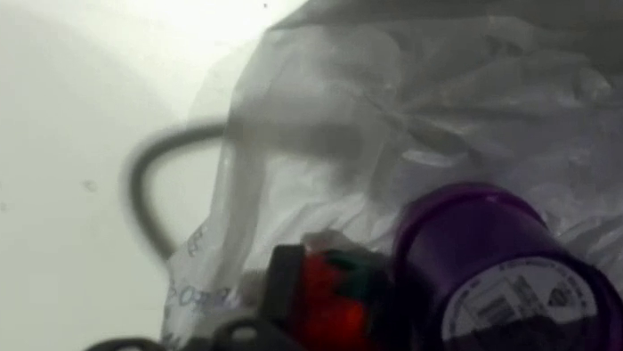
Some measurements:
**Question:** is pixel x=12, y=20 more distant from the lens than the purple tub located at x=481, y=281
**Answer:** Yes.

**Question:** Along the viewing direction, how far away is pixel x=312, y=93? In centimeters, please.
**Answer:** 17.6 cm.

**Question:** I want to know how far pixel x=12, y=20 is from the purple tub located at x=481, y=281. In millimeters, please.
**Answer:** 151 mm.

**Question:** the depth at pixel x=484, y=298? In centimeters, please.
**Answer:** 14.4 cm.

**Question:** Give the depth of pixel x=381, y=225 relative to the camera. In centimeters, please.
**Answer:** 18.4 cm.

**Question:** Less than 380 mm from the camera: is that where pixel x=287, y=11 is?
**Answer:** Yes.

